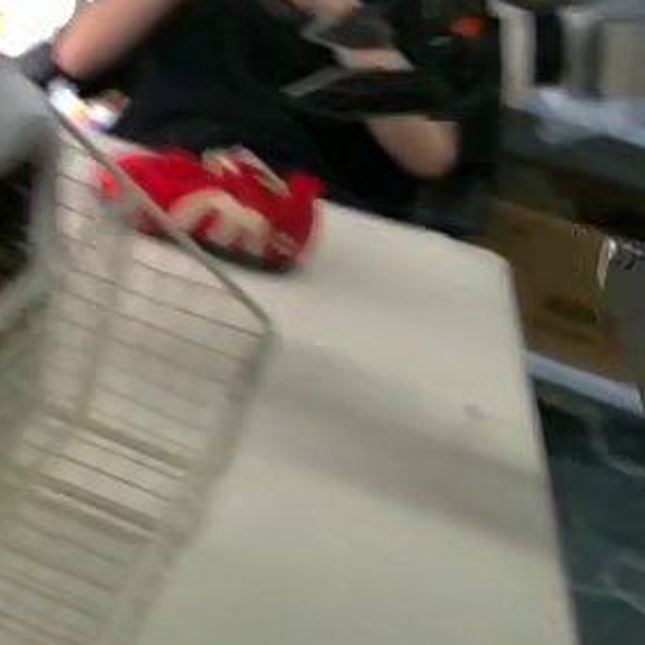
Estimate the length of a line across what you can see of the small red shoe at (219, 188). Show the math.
Actual span: about 7.1 cm
Edges: (199, 244), (233, 150)
Span in the image = sqrt((233 - 199)^2 + (244 - 150)^2) = 100 px
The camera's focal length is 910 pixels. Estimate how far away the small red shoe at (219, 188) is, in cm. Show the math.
Distance from the camera = focal length * actual span / span in the image = 910 * 7.1 / 100 = 64.6 cm
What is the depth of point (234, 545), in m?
0.39
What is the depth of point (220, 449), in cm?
44.3
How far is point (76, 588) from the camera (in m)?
0.35
